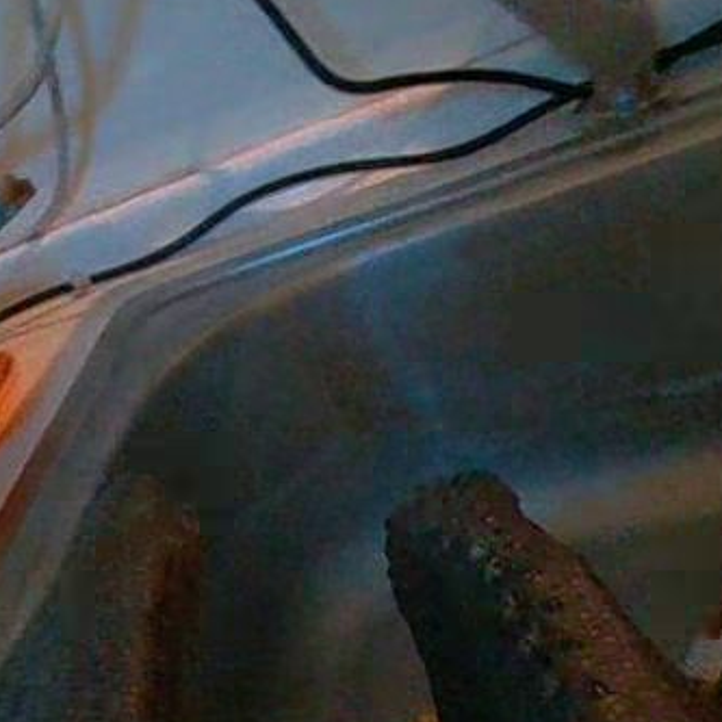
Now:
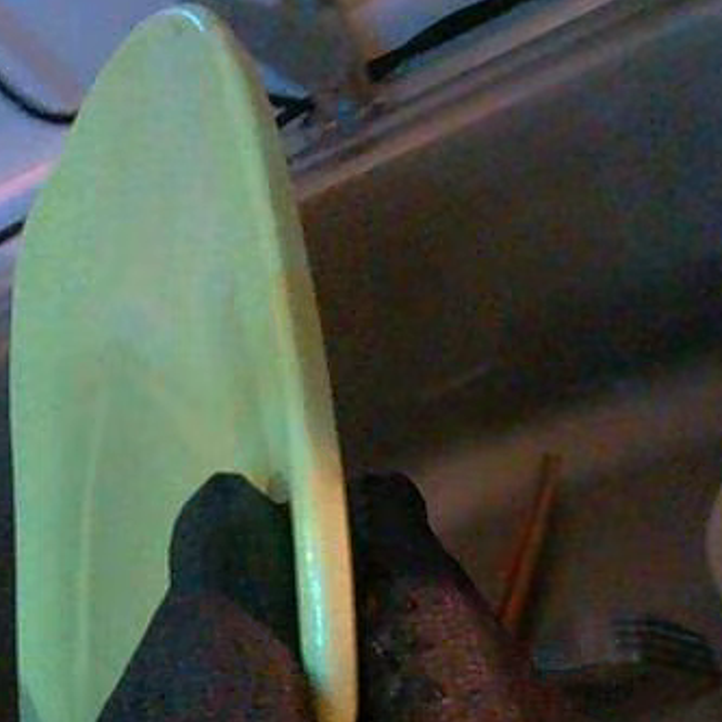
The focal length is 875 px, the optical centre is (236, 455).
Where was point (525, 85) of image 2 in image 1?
out of view
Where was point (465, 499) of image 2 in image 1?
[685, 496]
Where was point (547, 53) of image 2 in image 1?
out of view
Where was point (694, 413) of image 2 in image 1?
out of view
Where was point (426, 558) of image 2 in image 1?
on the gripper
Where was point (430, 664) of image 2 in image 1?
on the gripper
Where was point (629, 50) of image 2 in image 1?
out of view
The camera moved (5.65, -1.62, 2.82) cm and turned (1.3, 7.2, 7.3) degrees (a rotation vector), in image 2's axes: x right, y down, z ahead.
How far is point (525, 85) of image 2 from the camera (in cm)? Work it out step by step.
Same point in image 1: out of view, so can't triangulate
Depth by eye ≈ 35.4 cm
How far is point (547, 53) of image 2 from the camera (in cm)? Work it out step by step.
Same point in image 1: out of view, so can't triangulate
Depth by eye ≈ 36.7 cm
